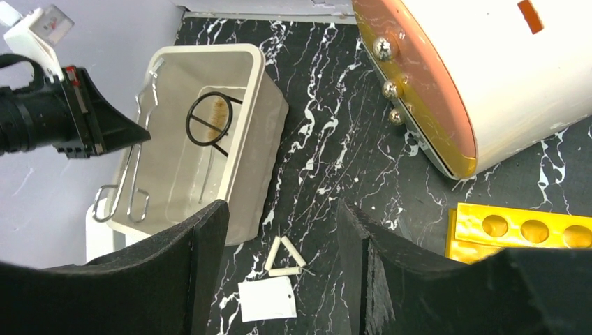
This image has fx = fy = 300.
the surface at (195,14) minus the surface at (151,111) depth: 19.9 cm
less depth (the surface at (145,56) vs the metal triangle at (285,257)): the metal triangle at (285,257)
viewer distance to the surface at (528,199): 36.3 cm
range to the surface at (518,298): 3.4 cm
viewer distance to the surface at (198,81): 54.5 cm
